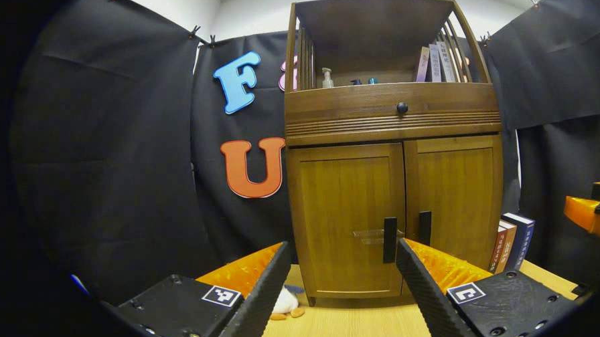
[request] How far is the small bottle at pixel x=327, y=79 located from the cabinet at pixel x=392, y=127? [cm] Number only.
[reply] 47.6
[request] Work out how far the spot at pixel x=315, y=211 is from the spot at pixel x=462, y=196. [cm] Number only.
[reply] 36.1
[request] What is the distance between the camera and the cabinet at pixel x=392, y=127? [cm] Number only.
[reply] 43.5
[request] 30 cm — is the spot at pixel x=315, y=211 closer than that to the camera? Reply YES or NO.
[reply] NO
